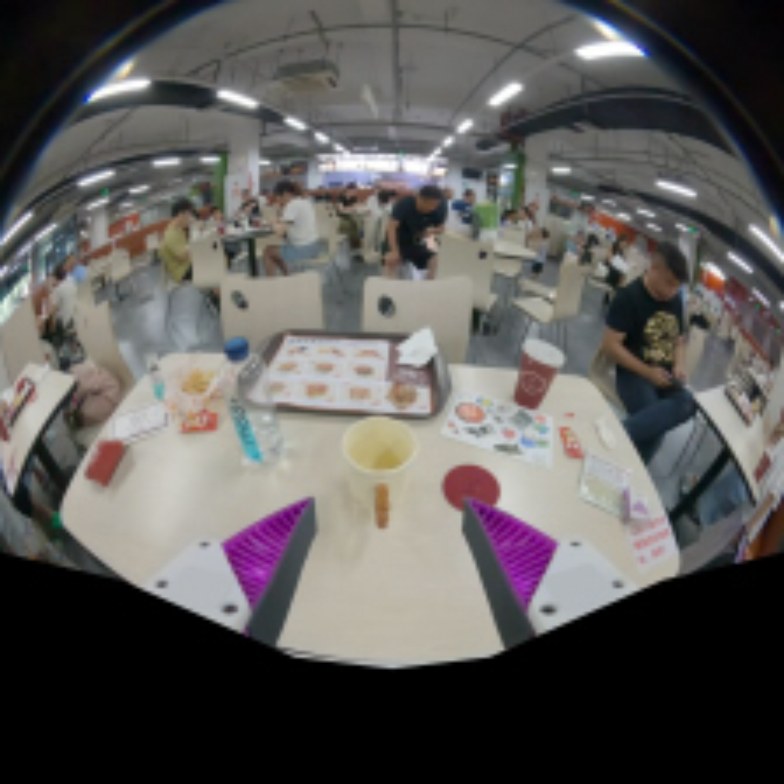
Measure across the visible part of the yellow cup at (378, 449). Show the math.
Actual size ≈ 11.0 cm
Endpoints: (360, 501), (389, 422)
Size in the image = √((389 − 360)² + (501 − 422)²) = 84 px
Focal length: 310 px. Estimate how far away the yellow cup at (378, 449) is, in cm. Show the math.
Depth = focal length × actual size / size in the image = 310 × 11.0 / 84 = 40.6 cm
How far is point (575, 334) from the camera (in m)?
2.80
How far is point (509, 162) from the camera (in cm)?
526.5
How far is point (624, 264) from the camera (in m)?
2.83
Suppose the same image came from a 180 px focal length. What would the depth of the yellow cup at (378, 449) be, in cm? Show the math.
Depth = focal length × actual size / size in the image = 180 × 11.0 / 84 = 23.6 cm
